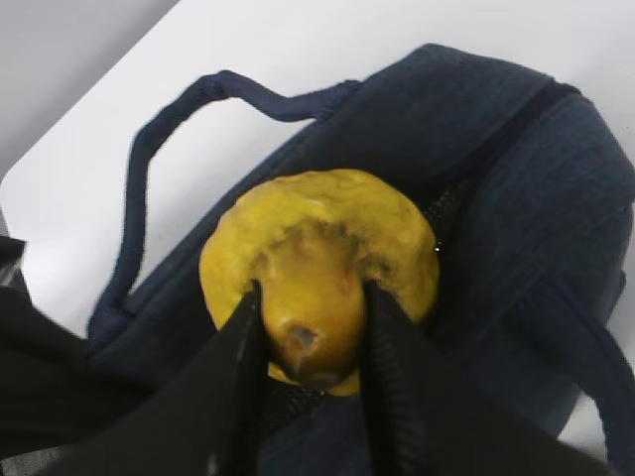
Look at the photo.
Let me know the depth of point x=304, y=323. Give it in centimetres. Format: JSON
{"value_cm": 10.1}
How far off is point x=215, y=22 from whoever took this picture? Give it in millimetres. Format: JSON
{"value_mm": 509}
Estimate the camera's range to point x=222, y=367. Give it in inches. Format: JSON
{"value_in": 3.3}
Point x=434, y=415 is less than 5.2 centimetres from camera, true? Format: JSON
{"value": false}
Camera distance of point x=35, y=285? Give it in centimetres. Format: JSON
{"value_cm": 49.2}
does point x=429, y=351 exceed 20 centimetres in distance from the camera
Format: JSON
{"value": false}
